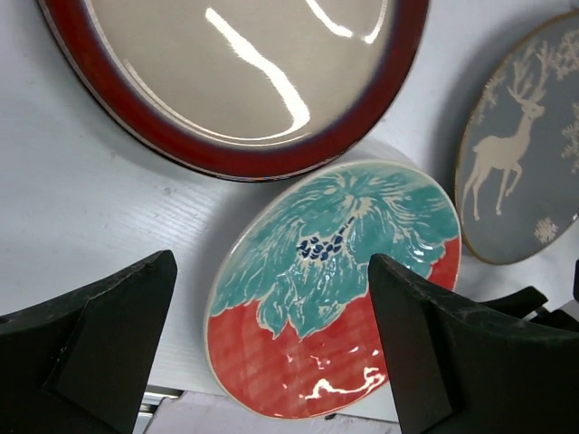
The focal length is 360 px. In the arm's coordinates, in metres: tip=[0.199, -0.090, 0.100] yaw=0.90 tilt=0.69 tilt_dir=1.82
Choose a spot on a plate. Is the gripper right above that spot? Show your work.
Plate: at (294, 348)
Where the gripper would land: (214, 204)
Error right in the picture: about 0.053 m
Error up in the picture: about -0.123 m
Picture right, in the arm's axes = (cos(yaw), sin(yaw)) = (cos(0.90), sin(0.90)) = (0.622, 0.783)
Picture up, in the arm's axes = (-sin(yaw), cos(yaw)) = (-0.783, 0.622)
Move = error right * picture right + error up * picture up = 0.053 * (0.622, 0.783) + (-0.123) * (-0.783, 0.622) = (0.129, -0.035) m
Goal = tip + move = (0.199, -0.090) + (0.129, -0.035) = (0.328, -0.125) m
Length of the move = sqrt(0.129^2 + (-0.035)^2) = 0.134 m
Lined up (within 0.02 m)? 0.134 >= 0.02, so no
